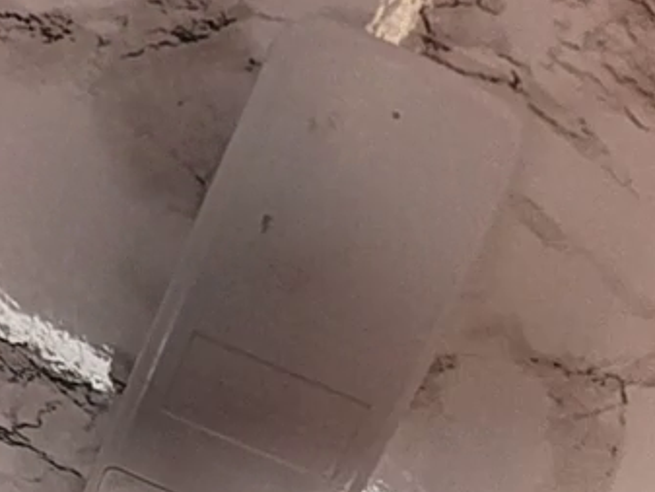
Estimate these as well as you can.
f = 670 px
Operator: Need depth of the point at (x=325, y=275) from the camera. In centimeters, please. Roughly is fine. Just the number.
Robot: 12
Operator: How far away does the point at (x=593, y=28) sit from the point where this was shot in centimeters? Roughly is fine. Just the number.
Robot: 14
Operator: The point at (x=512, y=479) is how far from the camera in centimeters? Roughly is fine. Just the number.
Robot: 15
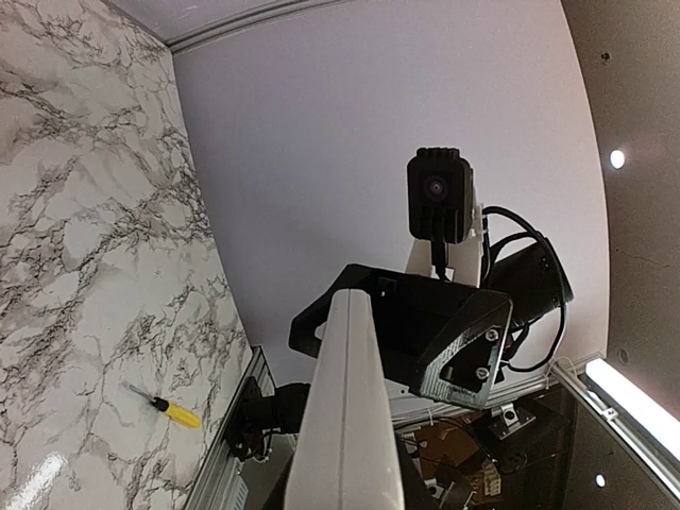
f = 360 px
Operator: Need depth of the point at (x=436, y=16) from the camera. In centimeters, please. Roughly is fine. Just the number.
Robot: 66
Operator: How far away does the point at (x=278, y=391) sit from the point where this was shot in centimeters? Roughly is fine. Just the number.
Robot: 61
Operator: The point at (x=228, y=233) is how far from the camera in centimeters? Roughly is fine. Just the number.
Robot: 75
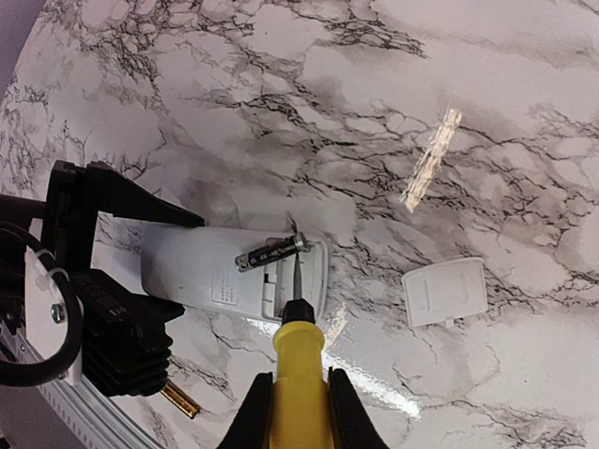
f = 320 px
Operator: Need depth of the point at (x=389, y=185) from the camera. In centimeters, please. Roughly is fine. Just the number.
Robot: 18
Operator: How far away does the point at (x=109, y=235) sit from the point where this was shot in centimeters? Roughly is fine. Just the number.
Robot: 25
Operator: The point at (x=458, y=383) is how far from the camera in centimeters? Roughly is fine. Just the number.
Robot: 17
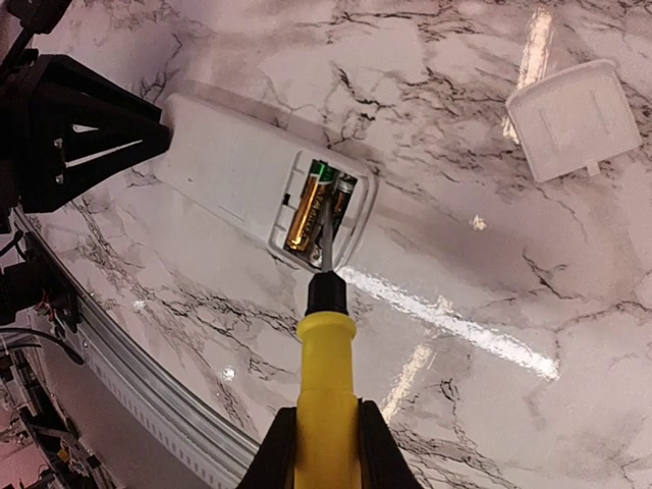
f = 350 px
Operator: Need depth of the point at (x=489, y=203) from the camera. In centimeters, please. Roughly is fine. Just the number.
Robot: 13
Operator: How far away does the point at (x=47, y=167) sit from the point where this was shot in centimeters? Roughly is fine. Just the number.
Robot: 13
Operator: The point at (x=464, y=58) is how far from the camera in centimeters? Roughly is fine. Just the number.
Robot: 12
